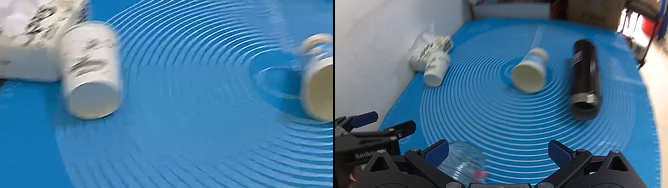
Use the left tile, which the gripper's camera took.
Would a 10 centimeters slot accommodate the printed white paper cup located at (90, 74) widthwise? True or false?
True.

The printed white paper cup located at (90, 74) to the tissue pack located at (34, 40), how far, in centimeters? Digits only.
9.3

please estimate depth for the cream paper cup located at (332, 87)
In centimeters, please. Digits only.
30.6

